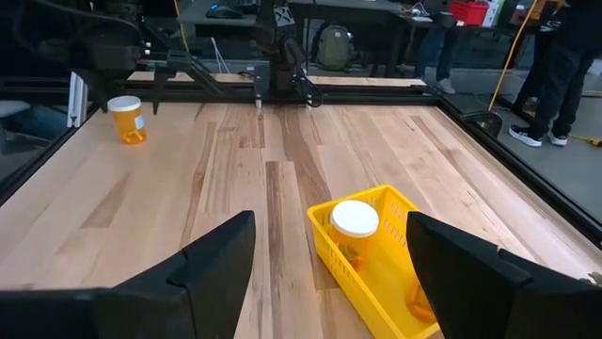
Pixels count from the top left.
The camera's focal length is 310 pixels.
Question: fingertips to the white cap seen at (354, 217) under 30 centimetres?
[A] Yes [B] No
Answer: [A] Yes

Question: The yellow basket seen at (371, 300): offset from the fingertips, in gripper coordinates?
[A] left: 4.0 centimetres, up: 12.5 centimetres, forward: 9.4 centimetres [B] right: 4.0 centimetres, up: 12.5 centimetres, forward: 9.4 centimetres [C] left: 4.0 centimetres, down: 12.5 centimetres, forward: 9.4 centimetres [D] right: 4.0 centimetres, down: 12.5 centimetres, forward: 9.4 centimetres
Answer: [D] right: 4.0 centimetres, down: 12.5 centimetres, forward: 9.4 centimetres

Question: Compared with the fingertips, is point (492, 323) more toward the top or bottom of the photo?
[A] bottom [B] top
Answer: [A] bottom

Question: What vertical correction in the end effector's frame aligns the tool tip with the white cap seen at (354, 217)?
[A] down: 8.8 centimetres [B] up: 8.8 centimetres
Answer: [A] down: 8.8 centimetres

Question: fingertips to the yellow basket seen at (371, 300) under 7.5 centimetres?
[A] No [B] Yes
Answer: [A] No

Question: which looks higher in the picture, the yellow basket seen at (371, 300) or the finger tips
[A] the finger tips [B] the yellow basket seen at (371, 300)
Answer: [A] the finger tips

